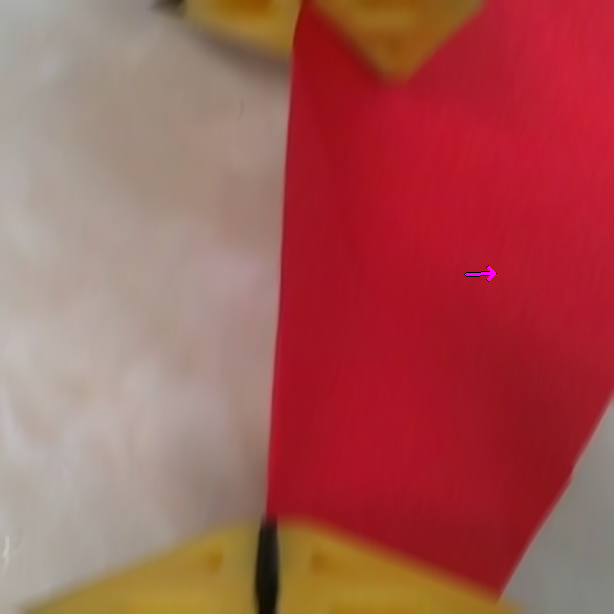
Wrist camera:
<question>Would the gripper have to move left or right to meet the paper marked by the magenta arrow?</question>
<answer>Right.</answer>
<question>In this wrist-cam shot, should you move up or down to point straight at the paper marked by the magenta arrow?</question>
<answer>Up.</answer>
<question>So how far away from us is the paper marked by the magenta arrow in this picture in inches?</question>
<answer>5.2 inches.</answer>
